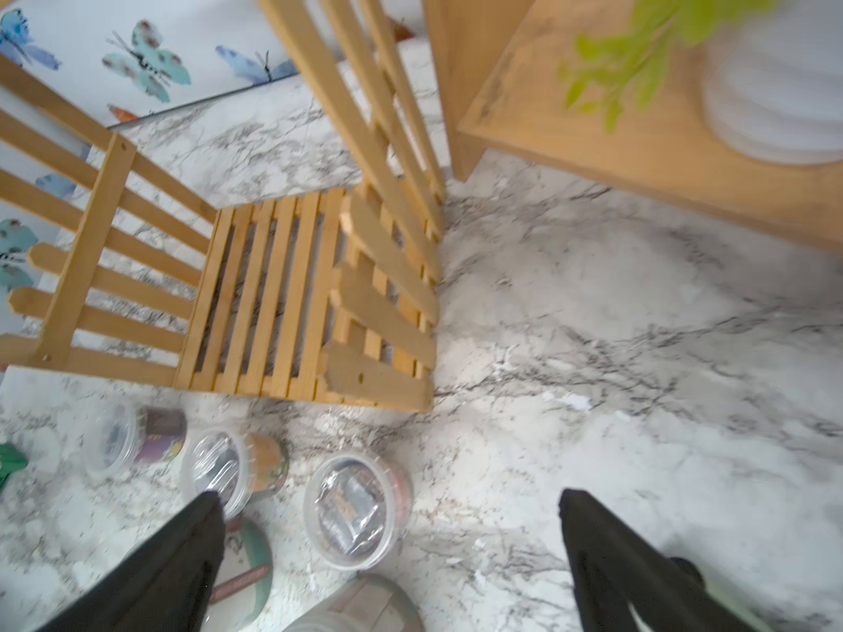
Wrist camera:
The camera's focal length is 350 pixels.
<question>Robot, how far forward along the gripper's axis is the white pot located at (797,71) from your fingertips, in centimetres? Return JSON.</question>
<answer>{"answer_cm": 10.5}</answer>
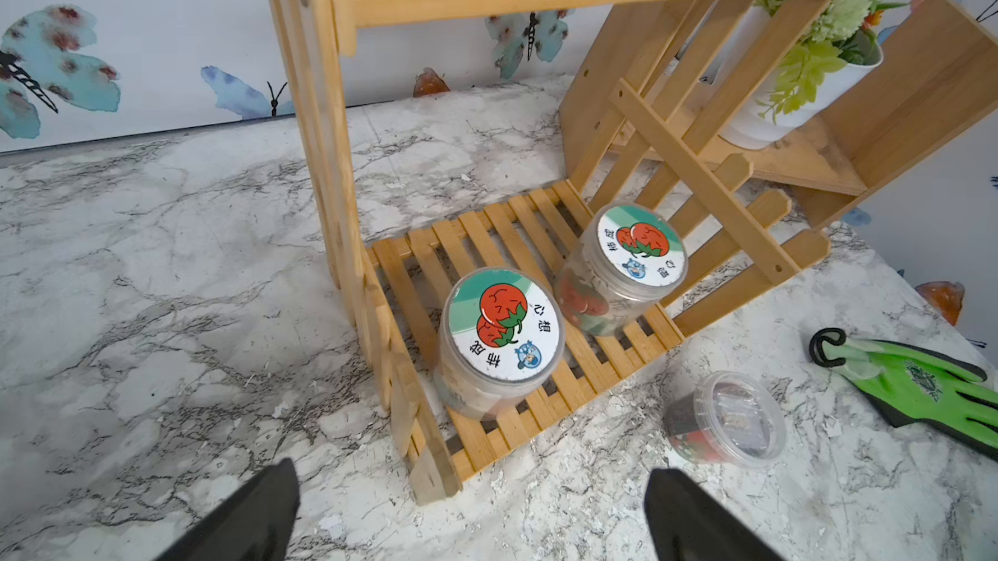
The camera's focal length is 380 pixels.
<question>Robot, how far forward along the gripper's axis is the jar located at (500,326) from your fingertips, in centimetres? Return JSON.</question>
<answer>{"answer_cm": 14.2}</answer>
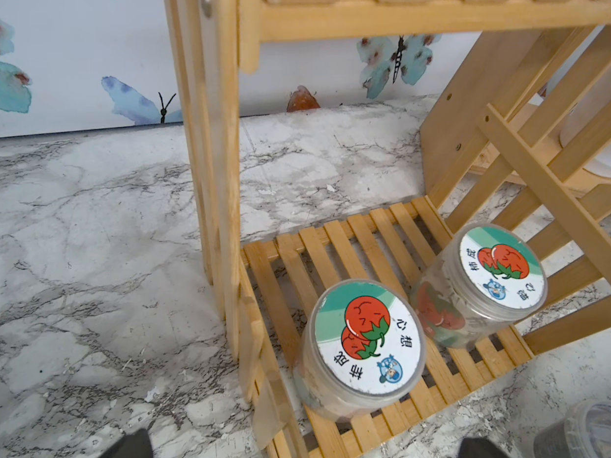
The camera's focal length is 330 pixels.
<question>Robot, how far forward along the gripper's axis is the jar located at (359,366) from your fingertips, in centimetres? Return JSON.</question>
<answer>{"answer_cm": 10.0}</answer>
